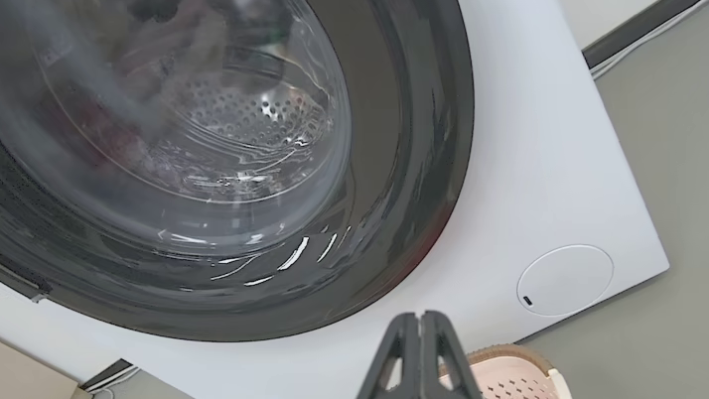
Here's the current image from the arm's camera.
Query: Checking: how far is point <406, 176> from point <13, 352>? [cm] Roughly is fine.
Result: 165cm
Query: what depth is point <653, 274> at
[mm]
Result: 582mm
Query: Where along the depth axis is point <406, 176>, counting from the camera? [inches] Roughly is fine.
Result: 18in
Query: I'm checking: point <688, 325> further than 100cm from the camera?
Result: no
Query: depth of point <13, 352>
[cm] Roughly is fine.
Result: 158cm
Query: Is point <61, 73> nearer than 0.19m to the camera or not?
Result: no
